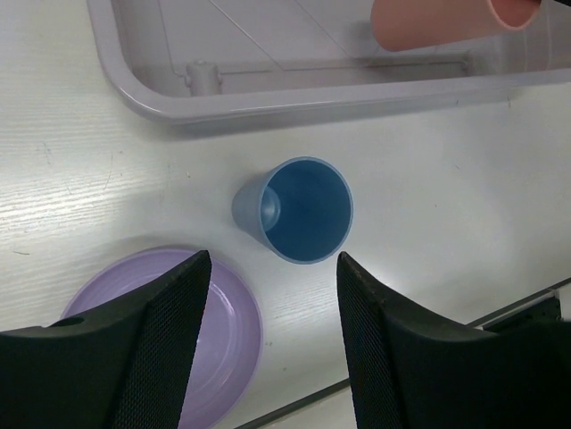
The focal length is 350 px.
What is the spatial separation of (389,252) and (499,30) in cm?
28.1

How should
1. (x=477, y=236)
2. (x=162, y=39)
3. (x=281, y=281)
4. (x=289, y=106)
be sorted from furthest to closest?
(x=477, y=236) > (x=281, y=281) > (x=162, y=39) > (x=289, y=106)

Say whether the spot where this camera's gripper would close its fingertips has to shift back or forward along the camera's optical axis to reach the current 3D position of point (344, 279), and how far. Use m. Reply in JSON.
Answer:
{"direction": "back", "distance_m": 0.026}

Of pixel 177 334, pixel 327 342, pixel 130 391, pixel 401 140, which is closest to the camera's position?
pixel 130 391

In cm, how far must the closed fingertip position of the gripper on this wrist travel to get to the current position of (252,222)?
14.9

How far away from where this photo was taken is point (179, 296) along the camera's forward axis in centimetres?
10.6

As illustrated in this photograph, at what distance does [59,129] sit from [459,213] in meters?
0.522

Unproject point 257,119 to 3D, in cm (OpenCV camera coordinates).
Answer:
(-3.2, -11.1, 39.7)

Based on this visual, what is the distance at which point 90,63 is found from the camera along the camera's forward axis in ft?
1.079

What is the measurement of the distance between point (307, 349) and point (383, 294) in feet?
1.201

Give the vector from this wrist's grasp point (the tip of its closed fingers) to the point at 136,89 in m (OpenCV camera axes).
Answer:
(-0.098, -0.106, 0.095)

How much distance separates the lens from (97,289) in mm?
323

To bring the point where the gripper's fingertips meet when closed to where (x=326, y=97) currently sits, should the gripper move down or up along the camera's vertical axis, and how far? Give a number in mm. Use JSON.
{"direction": "up", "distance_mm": 121}

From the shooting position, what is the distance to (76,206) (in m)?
0.329

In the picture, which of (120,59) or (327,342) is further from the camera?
(327,342)

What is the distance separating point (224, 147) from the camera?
38.3 centimetres

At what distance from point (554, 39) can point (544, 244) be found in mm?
334

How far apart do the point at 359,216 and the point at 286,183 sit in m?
0.133

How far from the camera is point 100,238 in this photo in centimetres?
33.8

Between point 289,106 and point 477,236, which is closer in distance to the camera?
point 289,106

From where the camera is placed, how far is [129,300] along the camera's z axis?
9.2 cm

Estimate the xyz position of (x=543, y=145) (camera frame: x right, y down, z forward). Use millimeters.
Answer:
(451, -126, 605)

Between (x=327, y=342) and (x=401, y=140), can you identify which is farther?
(x=401, y=140)

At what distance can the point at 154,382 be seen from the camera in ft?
0.287

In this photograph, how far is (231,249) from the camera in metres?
0.391

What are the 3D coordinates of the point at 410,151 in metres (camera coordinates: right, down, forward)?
(0.175, -0.092, 0.488)

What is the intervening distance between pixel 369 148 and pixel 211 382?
34.0 cm
